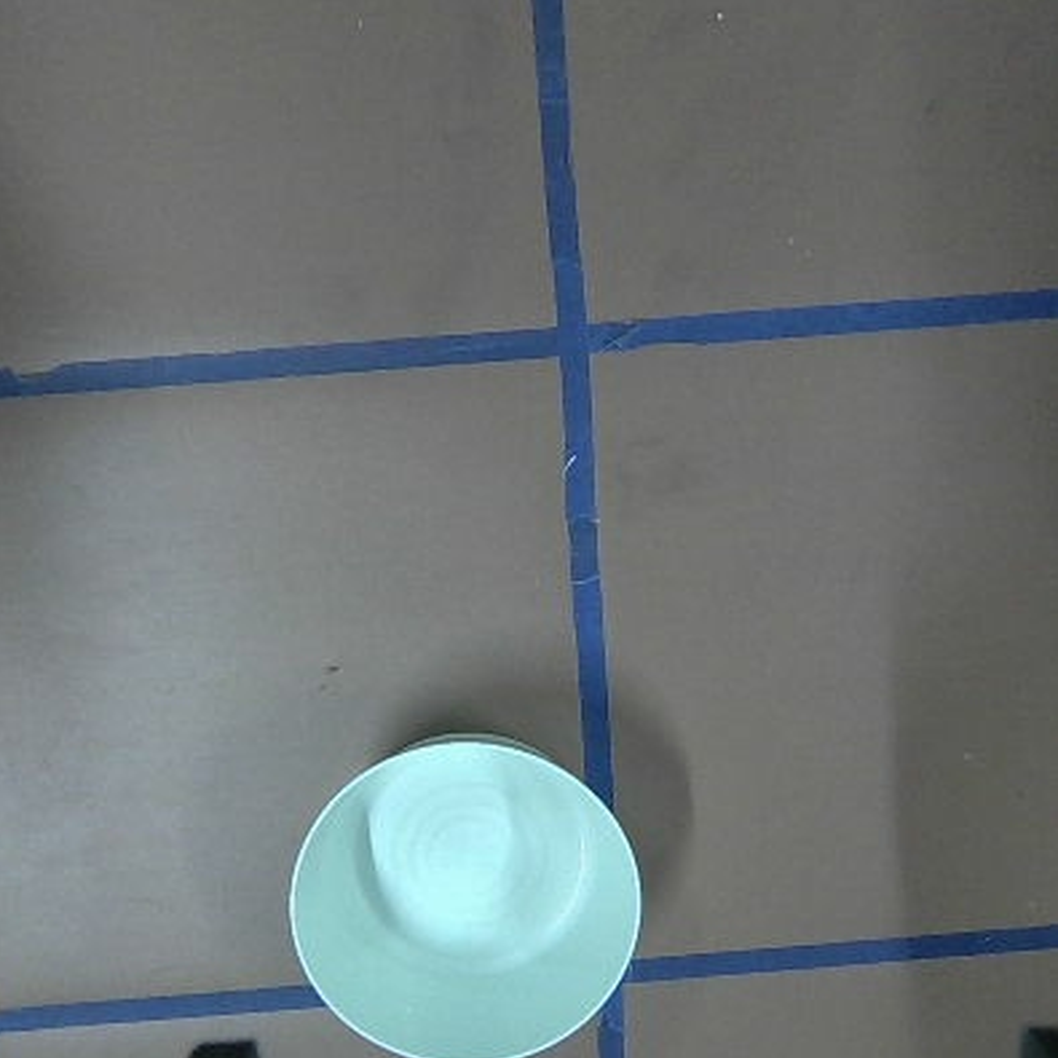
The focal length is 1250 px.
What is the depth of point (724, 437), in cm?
43.6
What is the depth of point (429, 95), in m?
0.407
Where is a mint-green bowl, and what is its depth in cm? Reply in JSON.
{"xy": [467, 895], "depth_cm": 47.0}
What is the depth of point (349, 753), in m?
0.457
